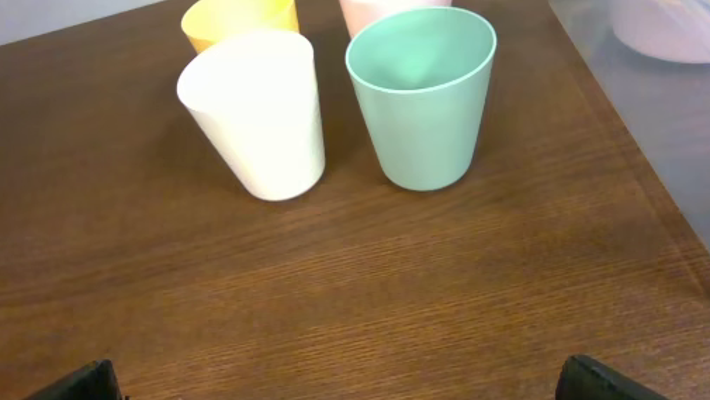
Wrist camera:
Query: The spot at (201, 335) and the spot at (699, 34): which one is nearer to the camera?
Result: I'd say the spot at (699, 34).
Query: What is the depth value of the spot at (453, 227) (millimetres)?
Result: That's 264mm.
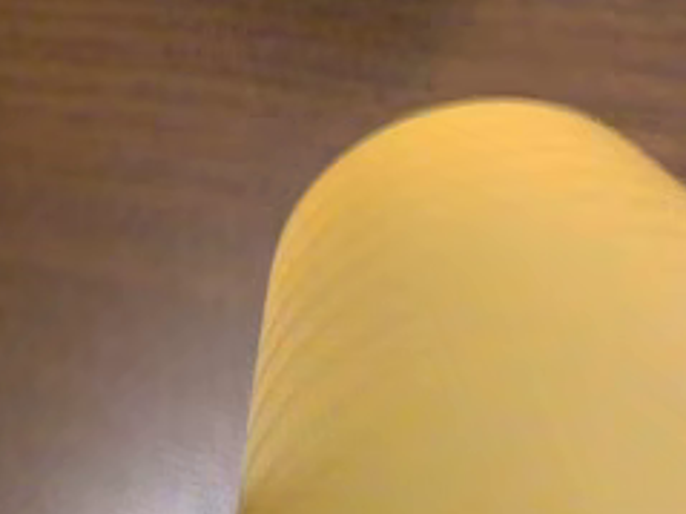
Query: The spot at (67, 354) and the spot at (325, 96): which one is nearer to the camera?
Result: I'd say the spot at (325, 96).
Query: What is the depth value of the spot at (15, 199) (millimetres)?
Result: That's 247mm.
